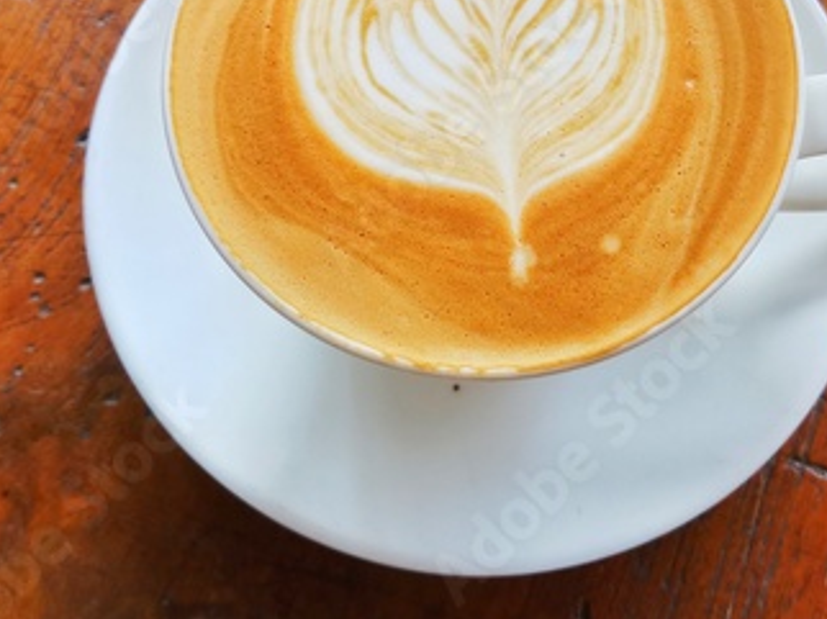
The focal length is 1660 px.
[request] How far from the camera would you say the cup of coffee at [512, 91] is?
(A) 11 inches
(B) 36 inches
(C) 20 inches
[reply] A
